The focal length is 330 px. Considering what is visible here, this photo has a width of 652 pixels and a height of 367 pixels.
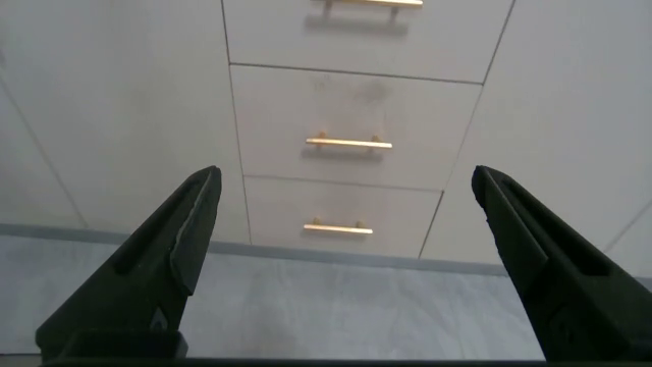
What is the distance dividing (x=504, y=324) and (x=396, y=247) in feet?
1.10

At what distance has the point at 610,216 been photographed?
2.238ft

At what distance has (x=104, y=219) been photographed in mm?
770

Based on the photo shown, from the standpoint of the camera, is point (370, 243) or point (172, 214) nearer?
point (172, 214)

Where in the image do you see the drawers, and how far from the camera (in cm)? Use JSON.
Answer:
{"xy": [350, 107], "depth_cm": 54.9}

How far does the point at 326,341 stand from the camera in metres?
0.73

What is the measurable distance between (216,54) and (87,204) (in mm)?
497

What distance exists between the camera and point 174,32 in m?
0.49

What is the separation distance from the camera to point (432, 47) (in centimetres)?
48.3

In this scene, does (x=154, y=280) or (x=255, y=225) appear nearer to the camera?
(x=154, y=280)

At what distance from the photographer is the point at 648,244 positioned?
737mm

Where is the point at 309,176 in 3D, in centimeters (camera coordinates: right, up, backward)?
(-2.7, 1.5, -64.3)

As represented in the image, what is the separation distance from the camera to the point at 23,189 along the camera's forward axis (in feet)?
2.38

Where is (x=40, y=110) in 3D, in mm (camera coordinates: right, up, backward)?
(-505, 134, -591)

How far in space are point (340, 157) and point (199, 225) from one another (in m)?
0.51

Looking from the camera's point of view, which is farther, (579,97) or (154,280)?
(579,97)

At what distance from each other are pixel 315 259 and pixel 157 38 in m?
0.61

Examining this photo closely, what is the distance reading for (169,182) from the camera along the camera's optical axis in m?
0.68
